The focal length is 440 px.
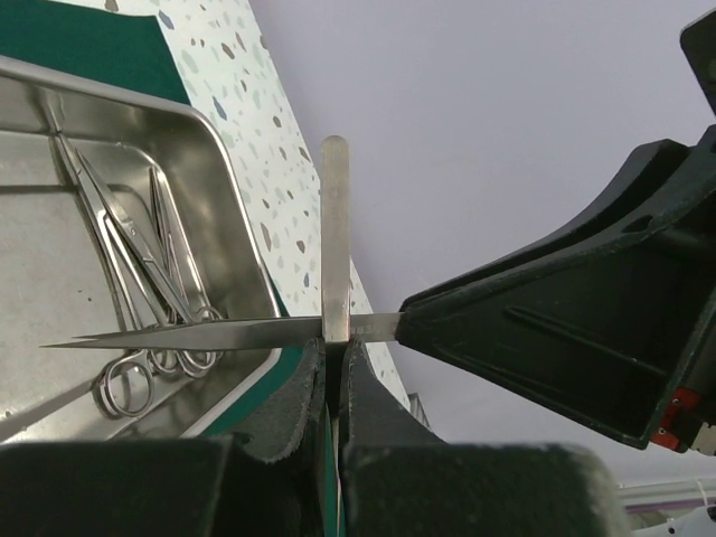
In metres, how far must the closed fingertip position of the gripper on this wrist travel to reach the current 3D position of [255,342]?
0.030

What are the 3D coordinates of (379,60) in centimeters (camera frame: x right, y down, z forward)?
(1.8, -26.5, 54.5)

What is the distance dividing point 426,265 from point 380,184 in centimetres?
14.2

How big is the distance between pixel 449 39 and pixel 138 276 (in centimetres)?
46.5

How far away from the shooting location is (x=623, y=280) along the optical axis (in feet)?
0.434

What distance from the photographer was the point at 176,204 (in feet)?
0.921

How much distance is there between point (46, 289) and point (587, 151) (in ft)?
1.934

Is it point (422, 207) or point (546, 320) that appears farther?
point (422, 207)

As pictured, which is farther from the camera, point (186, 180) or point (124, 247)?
point (186, 180)

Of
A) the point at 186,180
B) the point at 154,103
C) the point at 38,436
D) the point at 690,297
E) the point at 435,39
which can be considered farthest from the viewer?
the point at 435,39

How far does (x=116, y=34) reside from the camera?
26.8 centimetres

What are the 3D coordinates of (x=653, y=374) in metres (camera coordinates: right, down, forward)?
(0.087, 0.031, 0.130)

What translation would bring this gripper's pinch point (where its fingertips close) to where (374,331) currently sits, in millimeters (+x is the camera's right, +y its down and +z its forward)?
(11, -4, 1)

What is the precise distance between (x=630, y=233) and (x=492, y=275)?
0.046m

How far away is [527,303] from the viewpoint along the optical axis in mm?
137

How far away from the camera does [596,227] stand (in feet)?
0.523

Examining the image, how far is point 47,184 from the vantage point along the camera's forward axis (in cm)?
20.0

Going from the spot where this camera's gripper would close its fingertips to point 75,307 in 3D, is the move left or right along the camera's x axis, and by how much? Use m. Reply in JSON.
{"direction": "left", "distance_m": 0.124}

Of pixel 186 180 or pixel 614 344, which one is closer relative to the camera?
pixel 614 344

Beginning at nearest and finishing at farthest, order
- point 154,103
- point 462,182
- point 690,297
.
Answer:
1. point 690,297
2. point 154,103
3. point 462,182

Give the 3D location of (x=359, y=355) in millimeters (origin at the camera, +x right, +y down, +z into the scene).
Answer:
(-2, 23, 121)

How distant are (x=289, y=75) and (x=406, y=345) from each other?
1.693 ft

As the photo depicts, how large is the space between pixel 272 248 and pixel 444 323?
0.943 feet

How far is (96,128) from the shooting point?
223 millimetres

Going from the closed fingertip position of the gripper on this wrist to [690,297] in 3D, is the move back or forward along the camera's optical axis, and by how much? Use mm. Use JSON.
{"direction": "back", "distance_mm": 21}

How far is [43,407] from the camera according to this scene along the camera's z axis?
0.172m

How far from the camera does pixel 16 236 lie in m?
0.180
